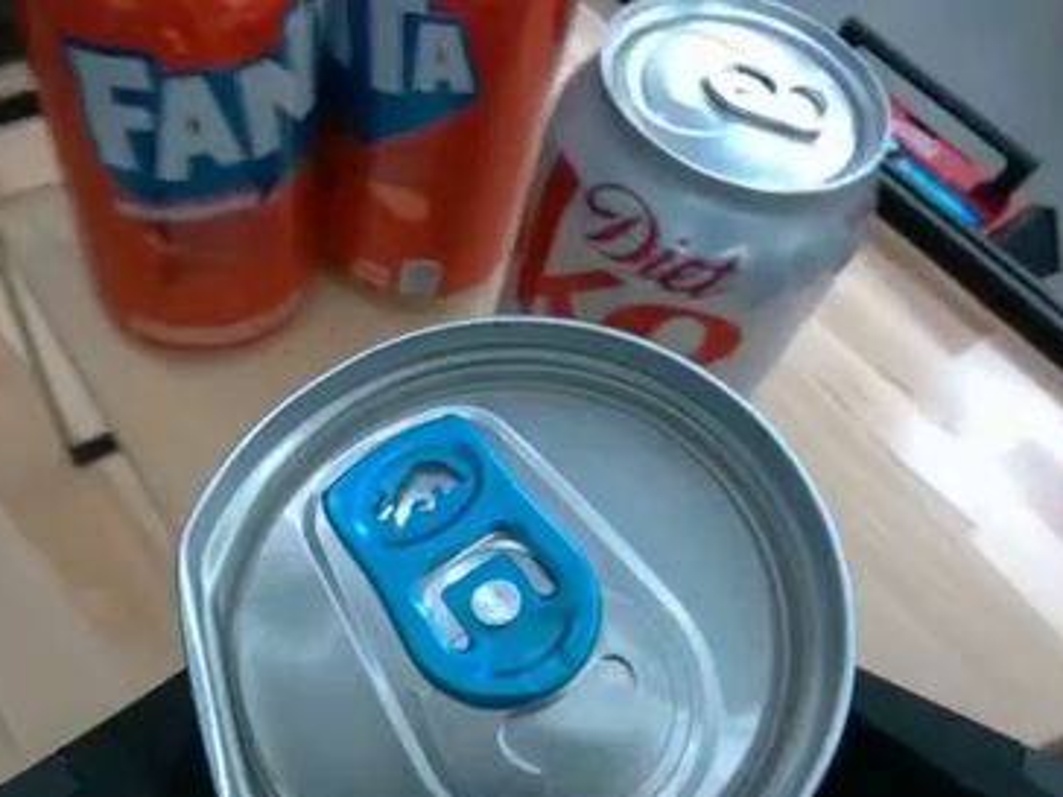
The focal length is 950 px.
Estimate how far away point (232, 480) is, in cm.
9.1
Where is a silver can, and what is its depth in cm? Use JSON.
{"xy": [515, 634], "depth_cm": 8.4}
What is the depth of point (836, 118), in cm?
17.1
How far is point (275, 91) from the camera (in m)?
0.202
